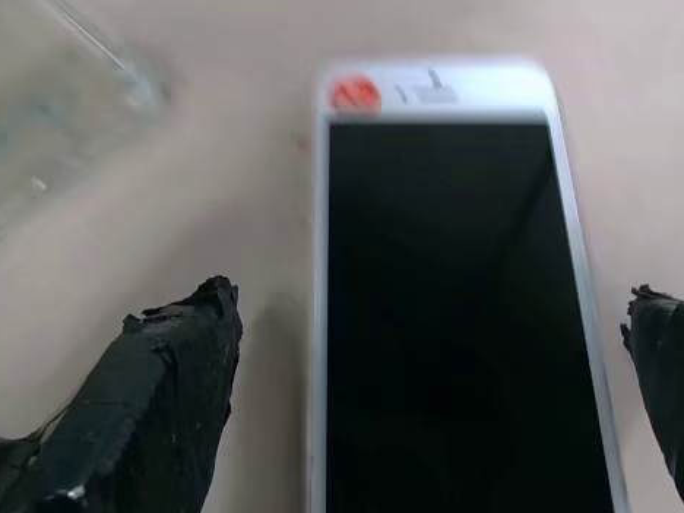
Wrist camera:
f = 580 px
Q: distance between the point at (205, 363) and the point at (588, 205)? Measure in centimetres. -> about 8.7 centimetres
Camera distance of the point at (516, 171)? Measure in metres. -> about 0.126 metres
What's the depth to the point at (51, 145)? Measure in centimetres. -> about 13.6 centimetres
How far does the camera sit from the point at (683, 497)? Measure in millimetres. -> about 77 millimetres
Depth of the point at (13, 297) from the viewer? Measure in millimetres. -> about 121 millimetres
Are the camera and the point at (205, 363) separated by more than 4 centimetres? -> yep
